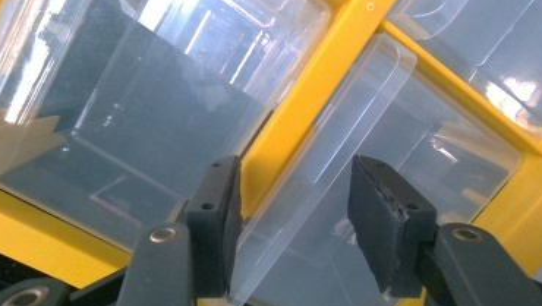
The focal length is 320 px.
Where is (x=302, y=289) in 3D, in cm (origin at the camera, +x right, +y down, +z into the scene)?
(1.3, 5.8, 13.4)

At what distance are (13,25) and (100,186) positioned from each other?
5.8 cm

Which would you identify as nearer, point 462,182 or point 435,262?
point 435,262

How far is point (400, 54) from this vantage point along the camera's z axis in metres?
0.101

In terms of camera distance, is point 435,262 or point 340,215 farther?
point 340,215

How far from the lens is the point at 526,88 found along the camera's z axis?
4.71 inches

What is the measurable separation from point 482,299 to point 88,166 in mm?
125

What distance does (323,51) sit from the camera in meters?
0.102

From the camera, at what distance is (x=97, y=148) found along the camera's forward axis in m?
0.119

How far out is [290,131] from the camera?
0.107 metres

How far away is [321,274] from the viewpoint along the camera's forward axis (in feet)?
0.438

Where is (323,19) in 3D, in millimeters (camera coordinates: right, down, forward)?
(17, -43, 105)

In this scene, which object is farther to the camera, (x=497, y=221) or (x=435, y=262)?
(x=497, y=221)

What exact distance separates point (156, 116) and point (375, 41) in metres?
0.081

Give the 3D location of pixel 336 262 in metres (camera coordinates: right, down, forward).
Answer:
(0.027, 0.045, 0.129)

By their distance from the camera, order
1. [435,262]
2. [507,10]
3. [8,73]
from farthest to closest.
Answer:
[507,10], [8,73], [435,262]

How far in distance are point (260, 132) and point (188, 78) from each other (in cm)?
3.3

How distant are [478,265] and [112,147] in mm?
118

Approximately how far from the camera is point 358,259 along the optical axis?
124mm

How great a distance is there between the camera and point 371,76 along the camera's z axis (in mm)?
103

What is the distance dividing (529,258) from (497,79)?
6.8cm

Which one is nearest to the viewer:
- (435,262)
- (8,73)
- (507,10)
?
(435,262)

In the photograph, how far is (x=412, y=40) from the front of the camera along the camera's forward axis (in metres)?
0.103
